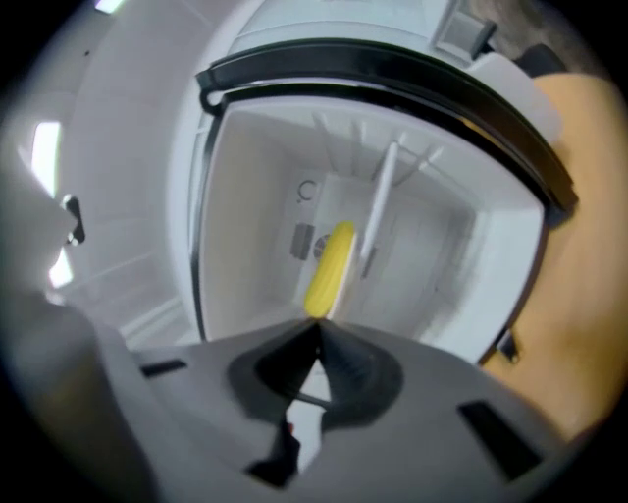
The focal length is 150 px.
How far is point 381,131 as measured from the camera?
11.2 cm

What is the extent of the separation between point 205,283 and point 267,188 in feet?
0.597

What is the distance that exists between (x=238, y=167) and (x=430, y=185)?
27.5 centimetres

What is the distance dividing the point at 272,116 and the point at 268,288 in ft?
1.163

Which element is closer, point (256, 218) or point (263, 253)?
point (256, 218)

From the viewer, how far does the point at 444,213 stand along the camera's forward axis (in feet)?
0.804

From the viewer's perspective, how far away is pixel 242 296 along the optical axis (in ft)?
0.867

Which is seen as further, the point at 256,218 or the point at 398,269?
the point at 398,269

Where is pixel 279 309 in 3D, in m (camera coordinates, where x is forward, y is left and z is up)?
(0.338, 0.089, -0.148)

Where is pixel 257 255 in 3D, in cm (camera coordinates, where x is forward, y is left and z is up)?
(28.2, 11.6, -1.4)

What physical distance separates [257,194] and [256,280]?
0.178 meters

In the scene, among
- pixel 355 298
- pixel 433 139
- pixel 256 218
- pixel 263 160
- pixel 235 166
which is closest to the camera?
pixel 433 139

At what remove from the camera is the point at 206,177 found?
0.137 meters

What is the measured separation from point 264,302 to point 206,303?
178 millimetres

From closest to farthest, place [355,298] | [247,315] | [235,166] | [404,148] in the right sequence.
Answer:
[404,148] < [235,166] < [247,315] < [355,298]

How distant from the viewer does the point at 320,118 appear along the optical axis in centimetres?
11.7

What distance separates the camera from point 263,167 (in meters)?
0.212

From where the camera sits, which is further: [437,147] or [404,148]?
[404,148]

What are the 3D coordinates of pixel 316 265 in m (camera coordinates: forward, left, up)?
(0.340, -0.001, -0.039)

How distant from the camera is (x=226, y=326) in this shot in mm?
229

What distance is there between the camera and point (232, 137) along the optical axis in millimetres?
138

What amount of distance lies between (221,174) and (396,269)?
0.348 metres

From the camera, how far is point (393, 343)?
0.207 feet
